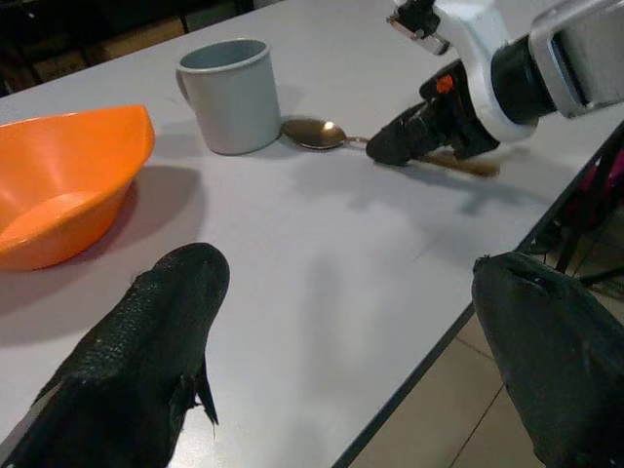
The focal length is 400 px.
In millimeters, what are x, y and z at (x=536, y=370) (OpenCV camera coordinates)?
(42, 25, 74)

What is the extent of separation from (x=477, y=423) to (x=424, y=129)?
0.78 meters

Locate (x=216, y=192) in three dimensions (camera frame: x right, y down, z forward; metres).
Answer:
(-0.080, -0.035, 0.322)

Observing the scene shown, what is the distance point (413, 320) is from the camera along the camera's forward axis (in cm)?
21.3

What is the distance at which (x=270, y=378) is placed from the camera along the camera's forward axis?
7.78 inches

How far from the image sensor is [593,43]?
0.18 m

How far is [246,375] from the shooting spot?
0.657 feet

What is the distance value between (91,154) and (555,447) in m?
0.36

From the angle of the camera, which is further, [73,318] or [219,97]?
[219,97]

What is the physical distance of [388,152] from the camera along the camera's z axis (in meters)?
0.31

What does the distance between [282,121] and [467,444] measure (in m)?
0.76

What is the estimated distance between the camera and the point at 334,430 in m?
0.18

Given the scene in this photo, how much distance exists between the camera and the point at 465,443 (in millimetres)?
806

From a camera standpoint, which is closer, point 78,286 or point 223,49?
point 78,286

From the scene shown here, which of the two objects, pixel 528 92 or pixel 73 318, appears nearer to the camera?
pixel 528 92

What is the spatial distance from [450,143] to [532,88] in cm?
7.1

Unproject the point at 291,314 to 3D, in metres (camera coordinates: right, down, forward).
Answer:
(-0.013, 0.045, 0.224)

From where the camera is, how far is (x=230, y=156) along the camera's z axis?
364 mm

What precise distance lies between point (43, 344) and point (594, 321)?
10.44 inches

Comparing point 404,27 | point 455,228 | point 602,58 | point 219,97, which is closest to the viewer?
point 602,58

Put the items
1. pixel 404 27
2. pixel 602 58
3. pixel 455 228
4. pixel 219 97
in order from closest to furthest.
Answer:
1. pixel 602 58
2. pixel 404 27
3. pixel 455 228
4. pixel 219 97

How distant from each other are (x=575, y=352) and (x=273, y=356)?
0.533 feet

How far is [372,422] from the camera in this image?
0.18 meters
